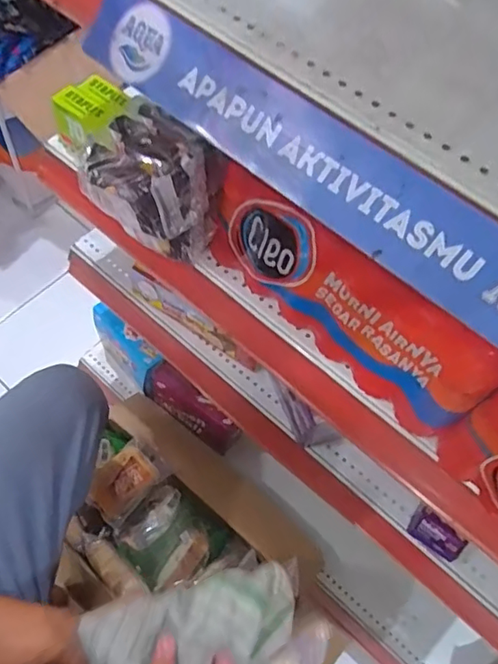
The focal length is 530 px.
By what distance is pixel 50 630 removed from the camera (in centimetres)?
35.6

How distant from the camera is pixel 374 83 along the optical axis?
14.50 inches

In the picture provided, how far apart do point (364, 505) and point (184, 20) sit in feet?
1.800

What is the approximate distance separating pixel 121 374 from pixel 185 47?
0.705m

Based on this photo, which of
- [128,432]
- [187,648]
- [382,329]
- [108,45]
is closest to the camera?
[187,648]

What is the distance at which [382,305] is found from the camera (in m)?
0.466

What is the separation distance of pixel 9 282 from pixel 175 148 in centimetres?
87.2

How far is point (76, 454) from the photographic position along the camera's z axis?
568 mm

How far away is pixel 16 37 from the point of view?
3.510 ft

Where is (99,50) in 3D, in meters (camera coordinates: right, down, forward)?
(-0.113, -0.199, 0.419)

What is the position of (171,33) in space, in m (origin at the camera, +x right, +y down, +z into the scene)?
(-0.057, -0.196, 0.398)

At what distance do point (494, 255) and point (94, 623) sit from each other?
1.070 ft

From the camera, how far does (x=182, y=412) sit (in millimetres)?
891

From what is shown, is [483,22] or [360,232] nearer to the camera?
[360,232]

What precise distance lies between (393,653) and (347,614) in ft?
0.285

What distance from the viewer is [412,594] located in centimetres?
84.1

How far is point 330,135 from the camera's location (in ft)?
1.175

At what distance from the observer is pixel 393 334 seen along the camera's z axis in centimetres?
46.9

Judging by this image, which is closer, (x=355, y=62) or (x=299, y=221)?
(x=355, y=62)

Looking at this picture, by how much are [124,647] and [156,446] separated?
53.3 centimetres

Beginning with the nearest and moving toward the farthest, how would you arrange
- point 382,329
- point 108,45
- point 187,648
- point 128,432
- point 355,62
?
point 187,648 → point 355,62 → point 108,45 → point 382,329 → point 128,432

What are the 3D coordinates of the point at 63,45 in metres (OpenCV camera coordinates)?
(-0.368, -0.540, 1.105)

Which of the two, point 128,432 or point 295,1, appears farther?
point 128,432
